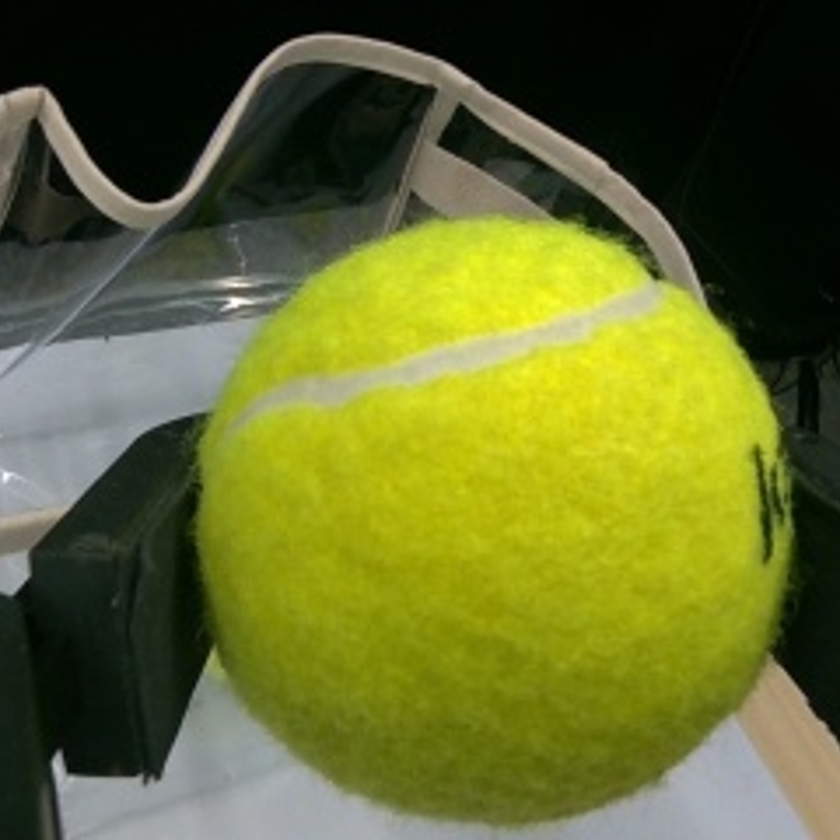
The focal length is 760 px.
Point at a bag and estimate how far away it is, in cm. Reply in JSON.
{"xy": [40, 397], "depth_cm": 41.6}
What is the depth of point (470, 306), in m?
0.07
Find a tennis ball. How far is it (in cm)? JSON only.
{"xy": [498, 533], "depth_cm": 6.4}
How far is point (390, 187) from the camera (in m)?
0.35
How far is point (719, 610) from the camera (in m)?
0.07
